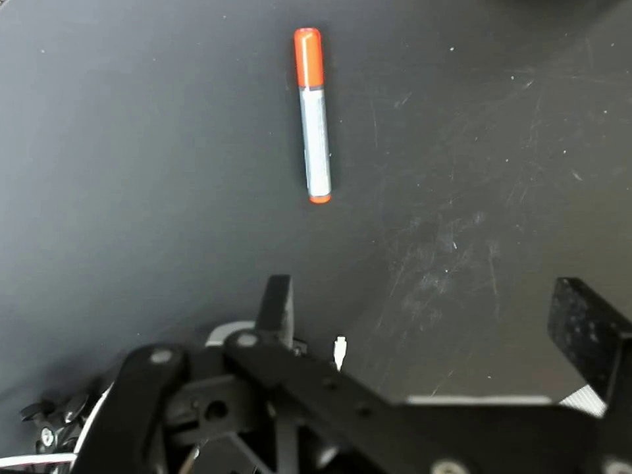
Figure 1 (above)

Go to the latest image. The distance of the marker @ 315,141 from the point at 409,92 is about 84 millimeters.
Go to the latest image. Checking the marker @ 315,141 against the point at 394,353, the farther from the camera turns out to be the point at 394,353.
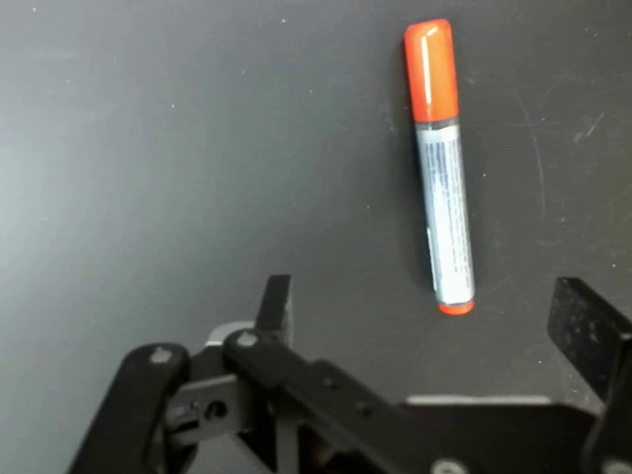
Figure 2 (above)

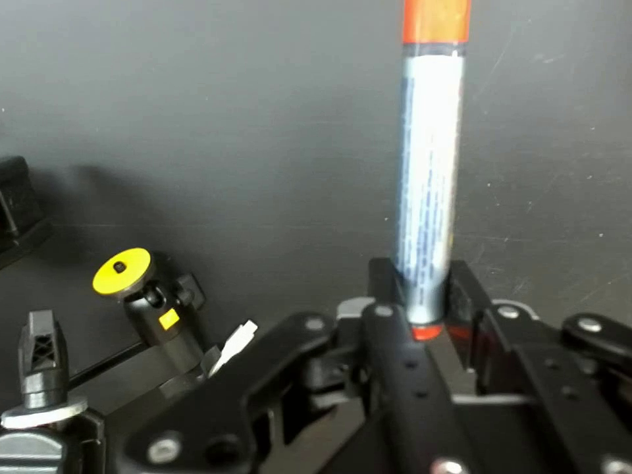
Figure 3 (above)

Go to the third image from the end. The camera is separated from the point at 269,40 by 337 millimeters.
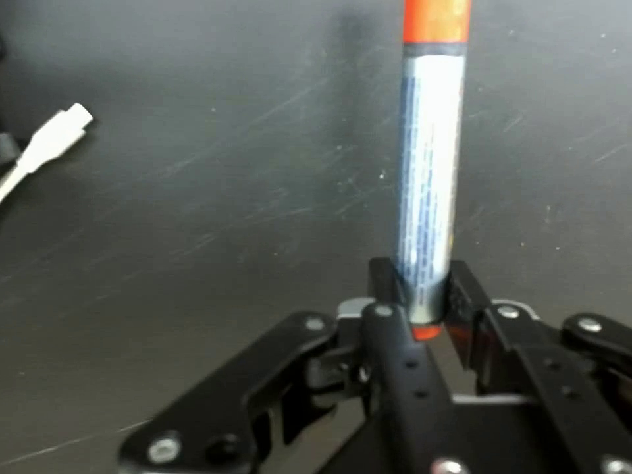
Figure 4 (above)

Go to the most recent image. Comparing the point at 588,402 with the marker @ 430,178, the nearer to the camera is the point at 588,402.
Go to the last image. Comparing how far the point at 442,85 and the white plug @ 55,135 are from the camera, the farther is the white plug @ 55,135.
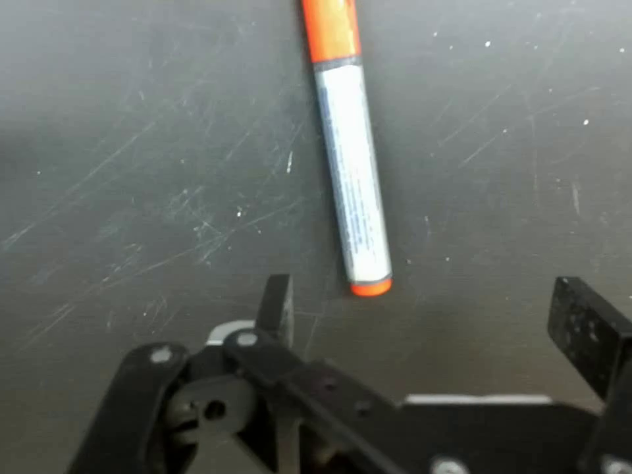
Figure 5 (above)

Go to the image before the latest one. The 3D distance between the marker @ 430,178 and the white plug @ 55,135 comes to 149 millimeters.
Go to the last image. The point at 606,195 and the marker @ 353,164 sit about 120 millimeters from each other.
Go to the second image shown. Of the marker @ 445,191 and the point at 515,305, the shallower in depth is the marker @ 445,191.
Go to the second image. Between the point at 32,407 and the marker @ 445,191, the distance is 224 millimeters.
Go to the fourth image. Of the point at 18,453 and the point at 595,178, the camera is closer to the point at 595,178.
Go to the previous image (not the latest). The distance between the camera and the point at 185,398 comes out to 95 millimeters.
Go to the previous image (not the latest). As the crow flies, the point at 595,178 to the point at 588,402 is 163 millimeters.
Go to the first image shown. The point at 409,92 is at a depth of 374 millimeters.
